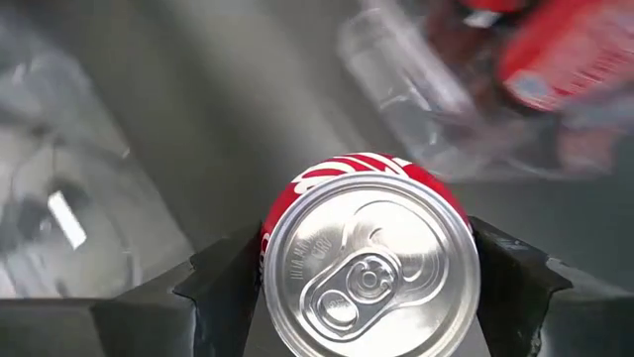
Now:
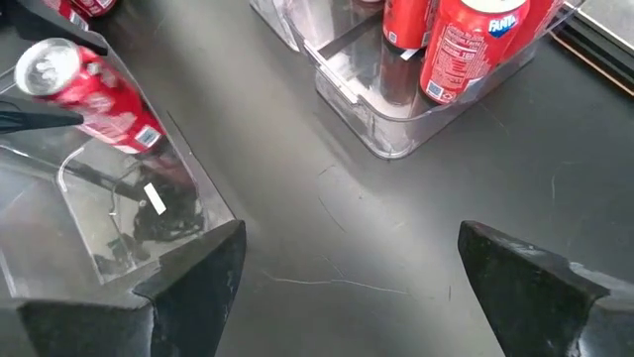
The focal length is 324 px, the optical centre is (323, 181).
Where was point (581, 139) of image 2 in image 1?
out of view
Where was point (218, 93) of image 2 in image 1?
[181, 45]
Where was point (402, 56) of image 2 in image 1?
[468, 21]
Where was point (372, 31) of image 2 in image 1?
out of view
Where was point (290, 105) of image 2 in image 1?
[296, 79]
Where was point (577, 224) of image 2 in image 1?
out of view
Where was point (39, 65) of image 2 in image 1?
moved
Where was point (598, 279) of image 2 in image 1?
on the gripper
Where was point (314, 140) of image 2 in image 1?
[330, 139]
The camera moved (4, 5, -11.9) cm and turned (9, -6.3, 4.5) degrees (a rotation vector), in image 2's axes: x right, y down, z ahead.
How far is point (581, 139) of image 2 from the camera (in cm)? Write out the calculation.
Same point in image 1: out of view, so can't triangulate
Estimated depth ≈ 32.0 cm
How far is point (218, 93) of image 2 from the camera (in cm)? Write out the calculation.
Same point in image 1: (181, 45)
Lens distortion: small
Without the rotation = (181, 45) rotated by (-9, 6.3, -4.5) degrees = (220, 115)
Disparity in y = 115 - 93 = 22 px
Pixels from centre = 115 - 181 = -66 px
Depth = (focal length × move down - pixels from centre × move ahead) / disparity = (324 × 5 - (-66) × (-11.9)) / 22 = (1620 - 785.4) / 22 = 834.6 / 22 = 37.9 cm
